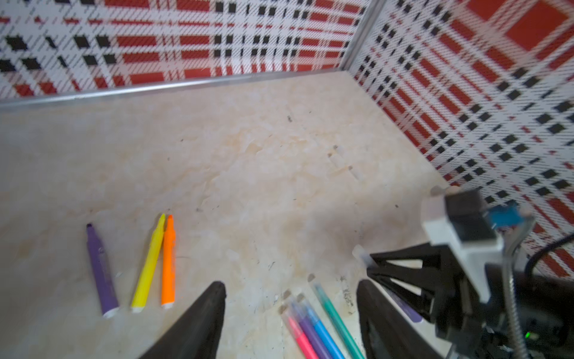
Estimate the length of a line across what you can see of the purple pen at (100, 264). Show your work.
Actual size ~ 12.0 cm
Edges: (91, 223), (112, 316)
Size in pixels = sqrt((112 - 91)**2 + (316 - 223)**2) = 95 px
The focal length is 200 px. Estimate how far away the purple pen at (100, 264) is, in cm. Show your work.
Distance from the camera = focal length * actual size / size in pixels = 200 * 12.0 / 95 = 25.3 cm
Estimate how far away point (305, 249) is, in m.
0.368
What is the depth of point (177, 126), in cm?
41.2
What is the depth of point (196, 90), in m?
0.480
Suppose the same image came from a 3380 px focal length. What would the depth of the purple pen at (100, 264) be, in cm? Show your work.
Distance from the camera = focal length * actual size / size in pixels = 3380 * 12.0 / 95 = 426.9 cm
